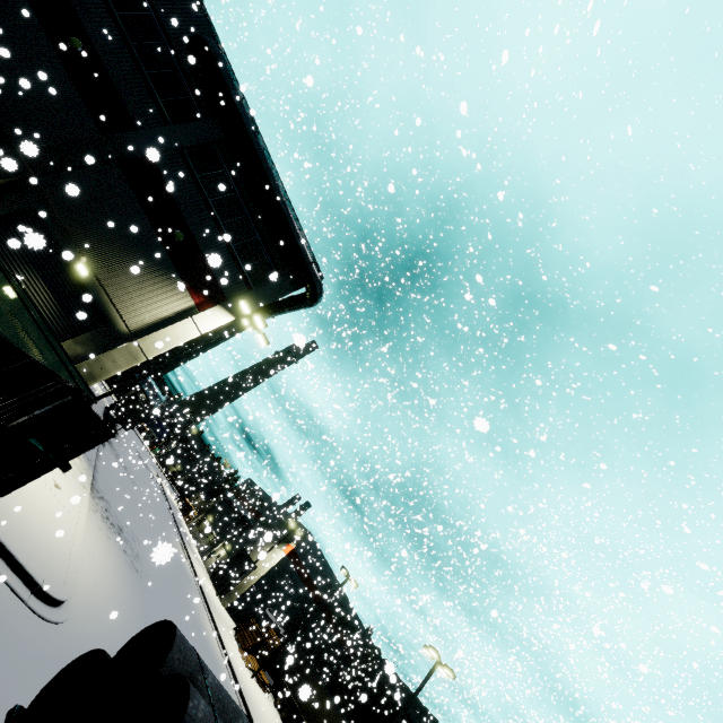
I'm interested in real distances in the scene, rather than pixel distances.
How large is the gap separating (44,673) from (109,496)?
16.5 metres

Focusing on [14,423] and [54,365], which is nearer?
[54,365]

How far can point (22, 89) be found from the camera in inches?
544

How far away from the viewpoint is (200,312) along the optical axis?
56.7 ft

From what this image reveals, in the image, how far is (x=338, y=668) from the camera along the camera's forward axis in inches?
1750

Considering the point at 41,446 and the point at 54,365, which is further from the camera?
the point at 41,446

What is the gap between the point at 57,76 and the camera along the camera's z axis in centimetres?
1439

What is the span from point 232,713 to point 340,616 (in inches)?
1912

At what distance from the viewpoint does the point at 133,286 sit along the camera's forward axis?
15.9 m

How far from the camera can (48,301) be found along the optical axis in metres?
14.6

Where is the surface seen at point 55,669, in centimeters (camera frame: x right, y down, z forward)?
(-660, 665, 781)

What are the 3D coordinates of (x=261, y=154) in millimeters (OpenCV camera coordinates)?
(-4900, -10161, 17719)

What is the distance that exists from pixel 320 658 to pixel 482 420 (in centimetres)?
5324

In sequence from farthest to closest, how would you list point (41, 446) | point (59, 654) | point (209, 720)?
point (59, 654)
point (41, 446)
point (209, 720)

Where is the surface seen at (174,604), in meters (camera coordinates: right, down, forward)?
(-10.55, 13.73, 20.39)

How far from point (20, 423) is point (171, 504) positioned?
54.9m

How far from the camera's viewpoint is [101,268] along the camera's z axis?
50.1 ft

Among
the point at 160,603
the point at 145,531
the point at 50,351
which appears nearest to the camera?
the point at 50,351

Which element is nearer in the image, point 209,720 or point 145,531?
point 209,720

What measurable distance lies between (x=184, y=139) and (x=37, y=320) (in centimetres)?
1649

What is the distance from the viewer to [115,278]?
15.6 m

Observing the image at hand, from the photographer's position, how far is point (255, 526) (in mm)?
47562

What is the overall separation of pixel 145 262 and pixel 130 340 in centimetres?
354
